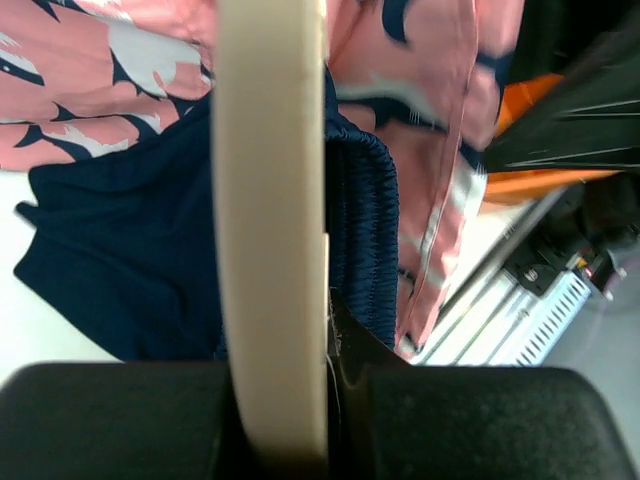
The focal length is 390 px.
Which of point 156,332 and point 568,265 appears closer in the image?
point 156,332

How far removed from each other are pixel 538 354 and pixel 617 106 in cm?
43.7

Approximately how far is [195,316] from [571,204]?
52.9 centimetres

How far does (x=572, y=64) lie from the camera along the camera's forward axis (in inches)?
8.98

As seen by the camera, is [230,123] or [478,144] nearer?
[230,123]

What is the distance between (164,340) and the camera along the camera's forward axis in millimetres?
405

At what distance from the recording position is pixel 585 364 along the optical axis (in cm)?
51.7

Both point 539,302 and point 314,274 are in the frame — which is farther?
point 539,302

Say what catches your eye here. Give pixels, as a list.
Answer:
- gathered navy waistband [360,230]
- pale hanger bar [271,200]

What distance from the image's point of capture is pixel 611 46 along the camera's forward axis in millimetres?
143

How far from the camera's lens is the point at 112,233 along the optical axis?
41.8 centimetres

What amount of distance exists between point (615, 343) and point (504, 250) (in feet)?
0.658

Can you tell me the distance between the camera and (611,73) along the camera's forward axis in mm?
143

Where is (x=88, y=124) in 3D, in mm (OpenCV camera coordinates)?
(-241, -123, 399)

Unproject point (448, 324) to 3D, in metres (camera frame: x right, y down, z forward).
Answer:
(0.161, 0.102, 0.492)

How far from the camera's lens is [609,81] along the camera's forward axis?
0.145 m

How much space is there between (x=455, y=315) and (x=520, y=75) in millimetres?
329

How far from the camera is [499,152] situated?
16.8 centimetres
